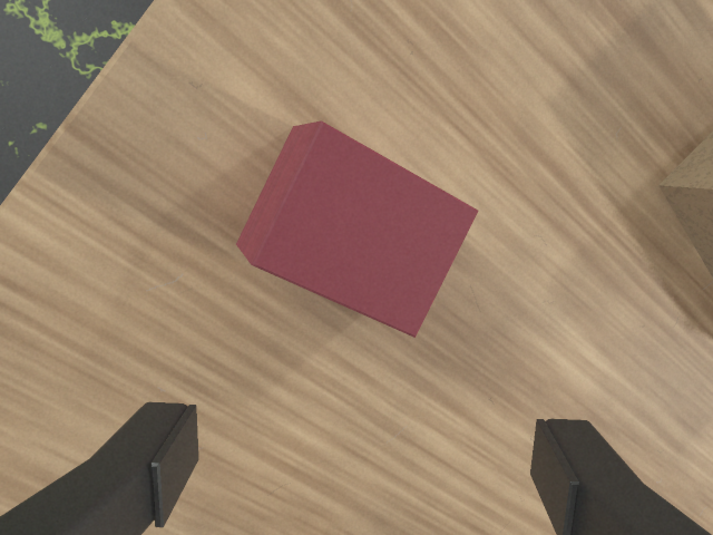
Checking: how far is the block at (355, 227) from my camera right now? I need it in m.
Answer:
0.159 m
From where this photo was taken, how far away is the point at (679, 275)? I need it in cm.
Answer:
24.9 cm
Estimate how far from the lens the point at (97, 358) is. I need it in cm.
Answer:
18.1 cm
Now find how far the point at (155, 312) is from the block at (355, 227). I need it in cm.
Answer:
7.3 cm
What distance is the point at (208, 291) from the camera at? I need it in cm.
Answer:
18.8 cm
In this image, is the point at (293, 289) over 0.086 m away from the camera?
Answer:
yep
